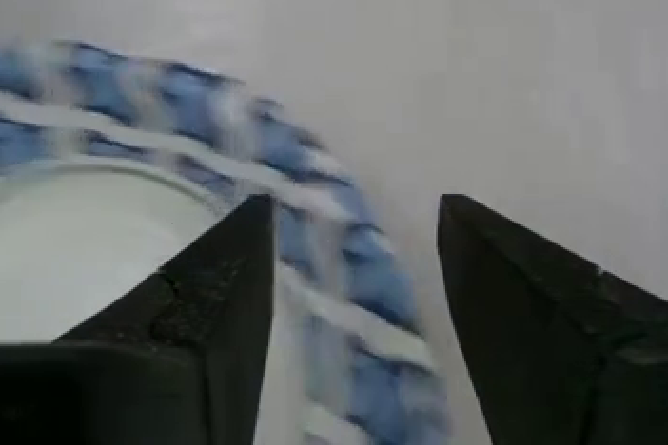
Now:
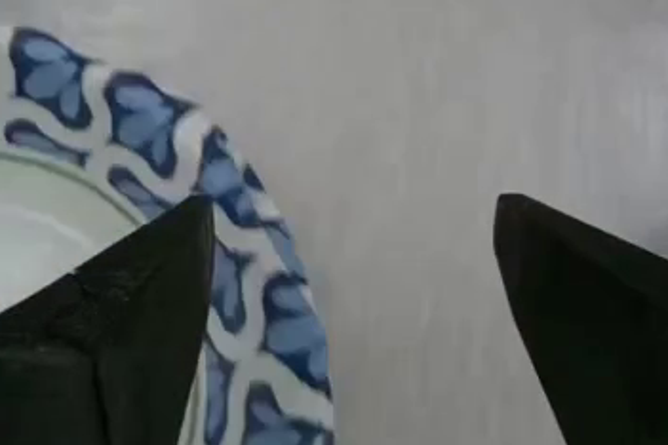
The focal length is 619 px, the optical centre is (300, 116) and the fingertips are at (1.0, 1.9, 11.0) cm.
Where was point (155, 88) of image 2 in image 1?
[197, 72]
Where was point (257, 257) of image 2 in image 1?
[328, 211]
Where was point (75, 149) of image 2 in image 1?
[141, 148]
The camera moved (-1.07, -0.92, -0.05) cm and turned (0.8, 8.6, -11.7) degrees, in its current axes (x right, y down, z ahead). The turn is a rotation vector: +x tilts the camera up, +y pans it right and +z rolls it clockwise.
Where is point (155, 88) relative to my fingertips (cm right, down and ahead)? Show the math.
In image 1: (197, 72)
Lens distortion: small
Without the rotation = (197, 72) rotated by (-0.8, -8.6, 11.7) degrees = (110, 49)
Parallax in x = 110 - 155 = -45 px
Pixels from centre = 110 - 300 = -190 px
Depth = (focal length * move right - pixels from centre * move ahead) / parallax = (619 * (-1.07) - (-190) * (-0.05)) / (-45) = (-662.33 - 9.5) / (-45) = -671.83 / (-45) = 14.9 cm
Right of the camera = (x - centre x) * depth / focal length = (155 - 300) * 14.9 / 619 = -3.5 cm
Down from the camera = (y - centre y) * depth / focal length = (88 - 116) * 14.9 / 619 = -0.7 cm
From the fingertips = (right, down, depth) - fingertips = (-3.5, -0.7, 14.9) - (1.0, 1.9, 11.0) = (-4.5, -2.6, 3.9) cm
Between the fingers? no
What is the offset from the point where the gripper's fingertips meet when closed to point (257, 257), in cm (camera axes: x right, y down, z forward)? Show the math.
In image 1: (328, 211)
Lens distortion: small
Without the rotation = (328, 211) rotated by (-0.8, -8.6, 11.7) degrees = (214, 215)
Parallax in x = 214 - 257 = -43 px
Pixels from centre = 214 - 300 = -86 px
Depth = (focal length * move right - pixels from centre * move ahead) / parallax = (619 * (-1.07) - (-86) * (-0.05)) / (-43) = (-662.33 - 4.3) / (-43) = -666.63 / (-43) = 15.5 cm
Right of the camera = (x - centre x) * depth / focal length = (257 - 300) * 15.5 / 619 = -1.1 cm
Down from the camera = (y - centre y) * depth / focal length = (257 - 116) * 15.5 / 619 = 3.5 cm
From the fingertips = (right, down, depth) - fingertips = (-1.1, 3.5, 15.5) - (1.0, 1.9, 11.0) = (-2.1, 1.6, 4.5) cm
Between the fingers? no
